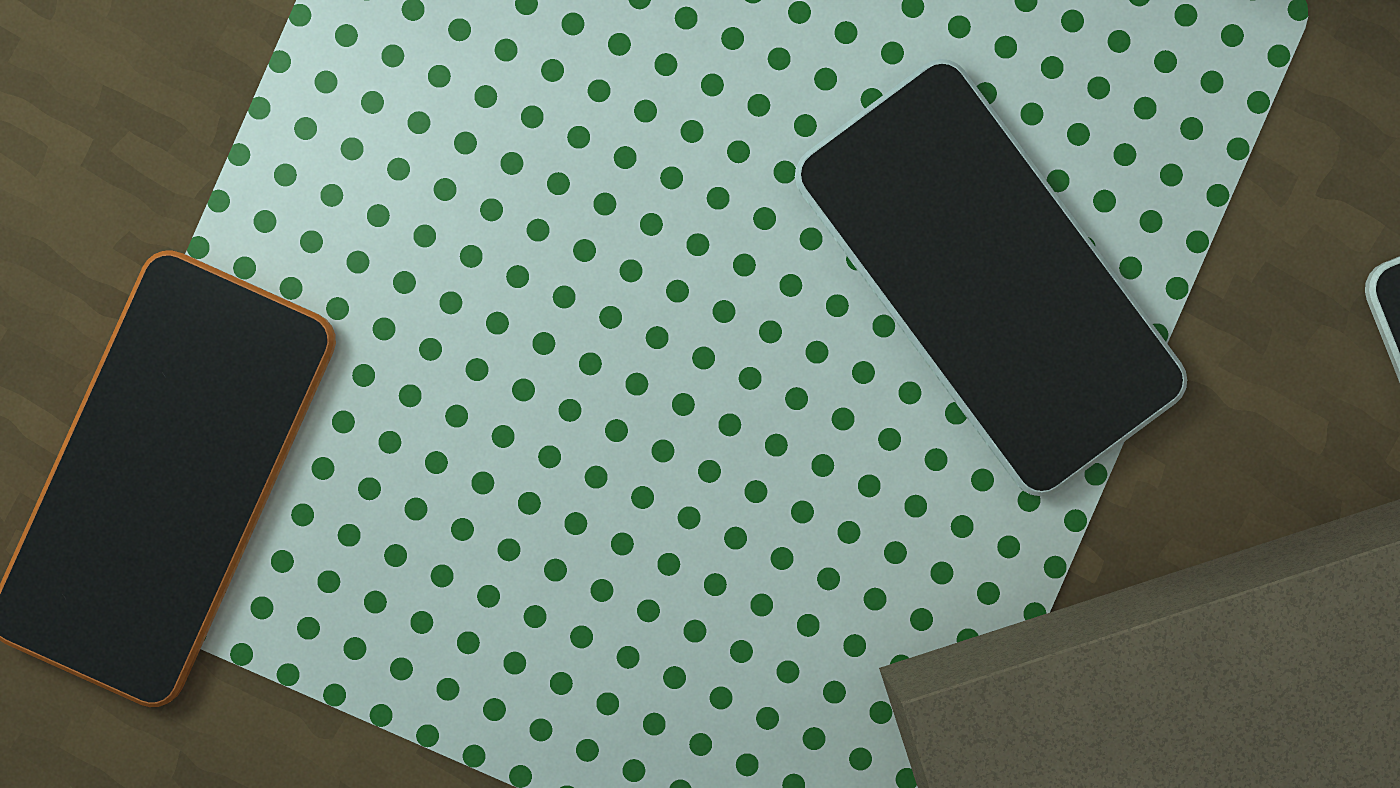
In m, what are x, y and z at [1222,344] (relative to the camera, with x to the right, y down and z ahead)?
(0.194, -0.018, 0.794)

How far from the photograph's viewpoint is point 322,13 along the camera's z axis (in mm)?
793

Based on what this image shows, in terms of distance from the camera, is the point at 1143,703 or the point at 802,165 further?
the point at 802,165

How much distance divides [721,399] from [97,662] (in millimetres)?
248

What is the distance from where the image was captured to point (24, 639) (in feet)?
2.57

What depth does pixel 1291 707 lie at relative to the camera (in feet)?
2.30

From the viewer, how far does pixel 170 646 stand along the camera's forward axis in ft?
2.57

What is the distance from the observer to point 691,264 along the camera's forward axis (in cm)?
79.3

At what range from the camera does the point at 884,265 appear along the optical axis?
2.573 feet

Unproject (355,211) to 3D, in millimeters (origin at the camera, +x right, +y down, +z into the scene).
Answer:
(-127, -67, 793)

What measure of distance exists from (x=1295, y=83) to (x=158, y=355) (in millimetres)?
431

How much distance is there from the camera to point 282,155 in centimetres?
79.3

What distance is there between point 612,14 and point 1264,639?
32.3 centimetres

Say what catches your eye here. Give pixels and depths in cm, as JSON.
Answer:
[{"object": "phone", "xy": [162, 478], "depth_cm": 78.4}]

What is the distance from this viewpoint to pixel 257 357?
0.78m

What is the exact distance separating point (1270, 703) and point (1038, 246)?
0.613ft

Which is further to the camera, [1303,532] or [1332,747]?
[1303,532]
